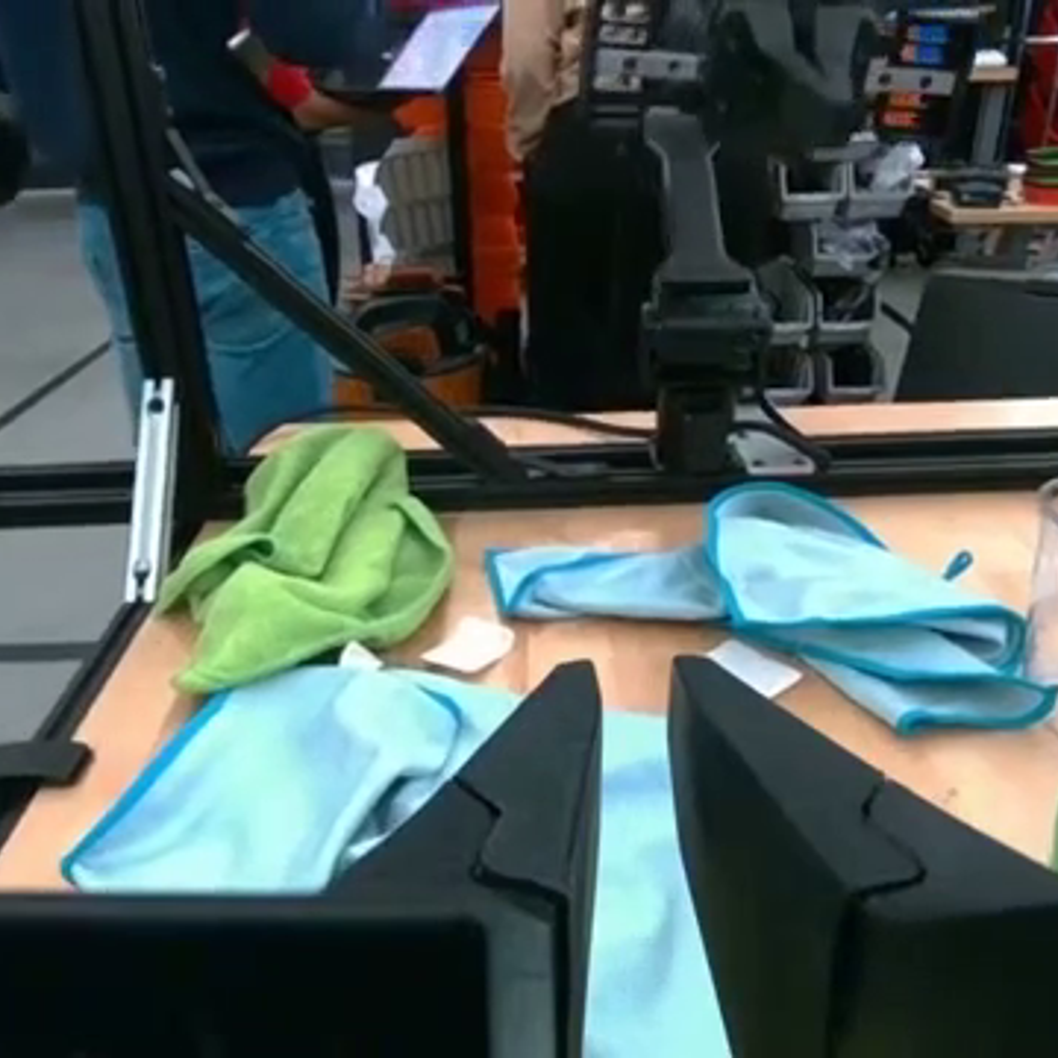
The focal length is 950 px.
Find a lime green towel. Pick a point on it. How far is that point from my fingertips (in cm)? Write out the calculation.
Where the fingertips would meet: pixel (628, 698), depth ~ 10.9 cm
Lime green towel: pixel (327, 574), depth ~ 56.1 cm
Forward = object depth - fingertip depth = 56.1 - 10.9 = 45.2 cm
Right of the fingertips ~ -13.4 cm
Down from the fingertips ~ 0.4 cm
Straight-line distance = sqrt(forward**2 + right**2 + down**2) = sqrt(45.2**2 + (-13.4)**2 + 0.4**2) = 47.1 cm
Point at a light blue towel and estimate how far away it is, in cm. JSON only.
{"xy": [789, 574], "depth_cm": 52.2}
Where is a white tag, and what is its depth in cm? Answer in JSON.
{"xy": [783, 674], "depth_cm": 50.0}
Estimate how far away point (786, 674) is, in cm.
50.0
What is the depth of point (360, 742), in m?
0.425
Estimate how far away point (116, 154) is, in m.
0.567
